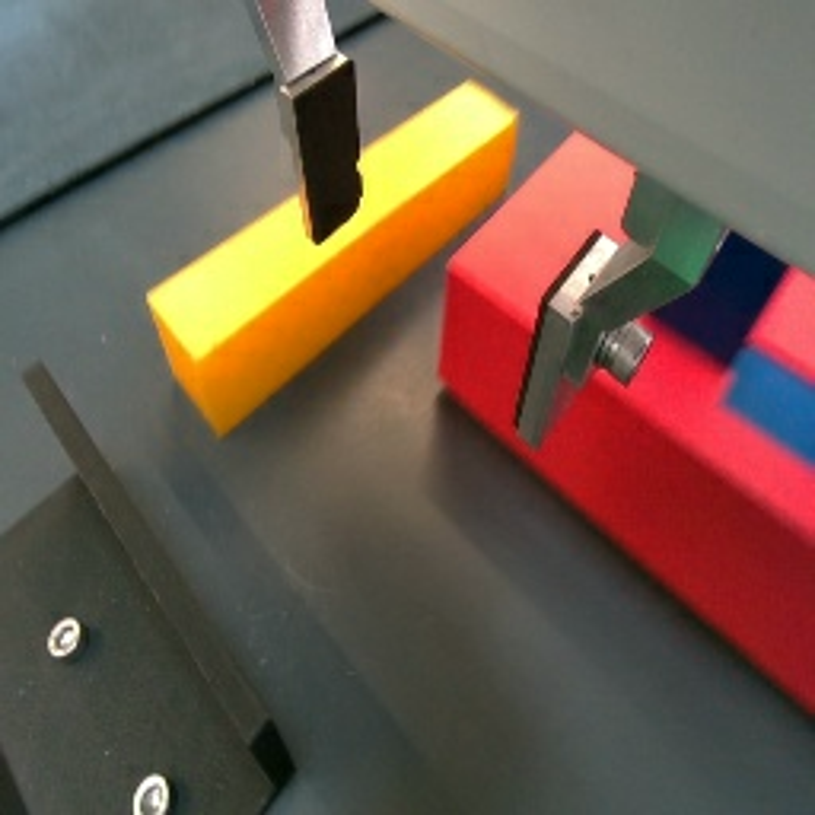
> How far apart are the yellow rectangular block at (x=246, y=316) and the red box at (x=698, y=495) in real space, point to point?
Looks like 0.162 metres.
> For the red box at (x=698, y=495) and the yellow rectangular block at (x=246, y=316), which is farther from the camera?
Looks like the yellow rectangular block.
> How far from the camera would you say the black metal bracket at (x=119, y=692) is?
The camera is 0.155 metres from the black metal bracket at (x=119, y=692).
